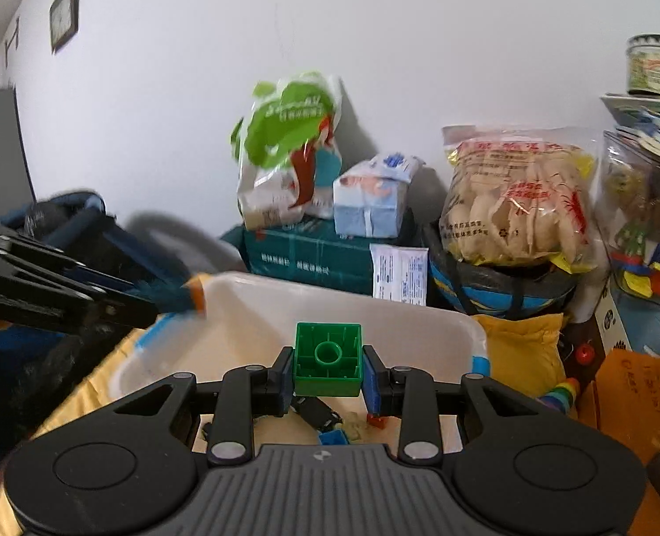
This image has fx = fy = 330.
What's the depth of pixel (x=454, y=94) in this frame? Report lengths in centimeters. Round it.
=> 48 cm
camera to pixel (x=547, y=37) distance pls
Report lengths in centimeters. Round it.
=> 35 cm
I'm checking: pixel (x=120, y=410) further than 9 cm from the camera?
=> no
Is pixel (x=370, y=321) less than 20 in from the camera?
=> yes
